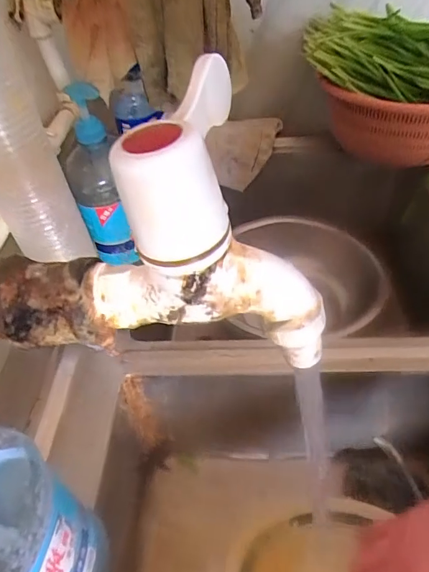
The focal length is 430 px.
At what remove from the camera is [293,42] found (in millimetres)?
840

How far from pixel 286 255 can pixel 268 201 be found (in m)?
0.164

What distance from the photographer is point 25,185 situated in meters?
0.393

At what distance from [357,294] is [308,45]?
46.2cm

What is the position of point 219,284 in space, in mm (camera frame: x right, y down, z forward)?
(2, 0, 128)

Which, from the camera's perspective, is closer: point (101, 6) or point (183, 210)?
point (183, 210)

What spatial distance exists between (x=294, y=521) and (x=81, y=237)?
395 millimetres

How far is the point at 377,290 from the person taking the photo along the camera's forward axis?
83.6 cm

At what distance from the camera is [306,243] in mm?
923

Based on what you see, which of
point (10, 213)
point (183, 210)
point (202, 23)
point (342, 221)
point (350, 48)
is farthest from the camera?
point (342, 221)

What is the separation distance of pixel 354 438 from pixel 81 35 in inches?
27.74

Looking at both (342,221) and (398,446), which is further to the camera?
(342,221)

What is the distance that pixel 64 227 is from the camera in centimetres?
43.3

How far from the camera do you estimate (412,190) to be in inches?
33.80

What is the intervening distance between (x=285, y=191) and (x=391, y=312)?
359 millimetres

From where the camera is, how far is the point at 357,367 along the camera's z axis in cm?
53.7

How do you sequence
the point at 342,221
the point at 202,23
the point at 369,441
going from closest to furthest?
the point at 202,23 → the point at 369,441 → the point at 342,221

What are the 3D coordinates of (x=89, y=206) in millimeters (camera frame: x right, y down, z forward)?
(-159, -102, 551)

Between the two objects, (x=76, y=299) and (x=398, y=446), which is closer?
(x=76, y=299)

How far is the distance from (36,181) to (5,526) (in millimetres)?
278

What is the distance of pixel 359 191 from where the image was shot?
993 mm

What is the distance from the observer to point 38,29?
0.592 m

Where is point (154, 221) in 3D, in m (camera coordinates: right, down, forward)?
(-0.015, -0.016, 0.109)
